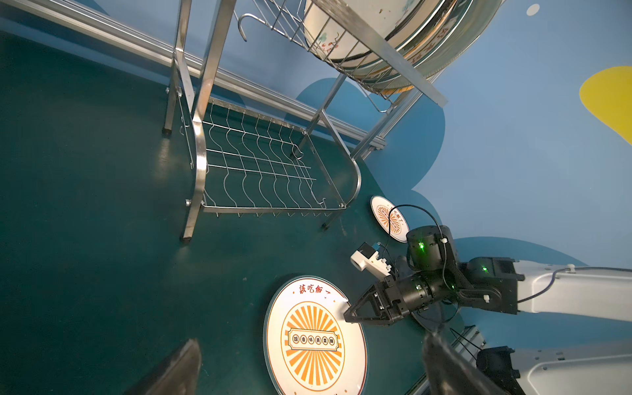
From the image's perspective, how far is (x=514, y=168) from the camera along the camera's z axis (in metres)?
0.636

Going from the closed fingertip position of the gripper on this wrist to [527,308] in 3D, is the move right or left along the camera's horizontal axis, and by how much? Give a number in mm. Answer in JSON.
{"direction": "right", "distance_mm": 293}

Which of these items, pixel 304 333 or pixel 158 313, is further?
pixel 304 333

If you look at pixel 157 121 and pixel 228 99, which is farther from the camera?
pixel 228 99

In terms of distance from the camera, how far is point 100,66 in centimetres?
40.2

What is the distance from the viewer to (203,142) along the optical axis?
0.835 feet

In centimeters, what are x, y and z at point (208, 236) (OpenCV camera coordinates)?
(-16.5, 3.6, 35.3)

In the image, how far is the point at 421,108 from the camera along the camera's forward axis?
79.8 cm

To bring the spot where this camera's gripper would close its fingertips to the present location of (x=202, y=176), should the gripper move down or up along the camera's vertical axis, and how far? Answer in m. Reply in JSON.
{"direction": "up", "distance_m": 0.090}

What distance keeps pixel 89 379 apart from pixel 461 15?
0.542 metres

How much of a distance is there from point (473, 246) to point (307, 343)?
65.2 centimetres

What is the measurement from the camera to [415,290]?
1.174 feet

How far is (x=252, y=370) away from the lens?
0.292 m

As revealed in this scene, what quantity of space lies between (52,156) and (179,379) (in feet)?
1.263

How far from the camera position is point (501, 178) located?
65.7 cm

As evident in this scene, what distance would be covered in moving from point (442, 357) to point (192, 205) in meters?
0.283

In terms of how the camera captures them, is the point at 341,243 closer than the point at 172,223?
No

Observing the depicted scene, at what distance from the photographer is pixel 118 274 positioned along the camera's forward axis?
265 millimetres

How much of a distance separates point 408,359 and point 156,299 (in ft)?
1.536

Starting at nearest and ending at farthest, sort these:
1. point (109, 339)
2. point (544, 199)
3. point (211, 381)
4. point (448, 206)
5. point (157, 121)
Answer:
1. point (109, 339)
2. point (211, 381)
3. point (157, 121)
4. point (544, 199)
5. point (448, 206)

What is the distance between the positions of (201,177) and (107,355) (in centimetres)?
19.5

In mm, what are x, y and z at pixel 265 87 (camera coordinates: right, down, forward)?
(-120, -297, 560)

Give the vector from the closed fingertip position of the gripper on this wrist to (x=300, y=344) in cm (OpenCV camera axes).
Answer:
(-1.8, 13.9, 24.5)

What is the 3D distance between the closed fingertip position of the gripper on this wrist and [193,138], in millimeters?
246

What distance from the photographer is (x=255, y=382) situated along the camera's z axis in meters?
0.287

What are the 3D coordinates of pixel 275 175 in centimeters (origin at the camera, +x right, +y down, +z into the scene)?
(-8.6, -8.1, 51.4)

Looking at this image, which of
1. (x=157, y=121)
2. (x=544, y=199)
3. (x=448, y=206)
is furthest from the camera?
(x=448, y=206)
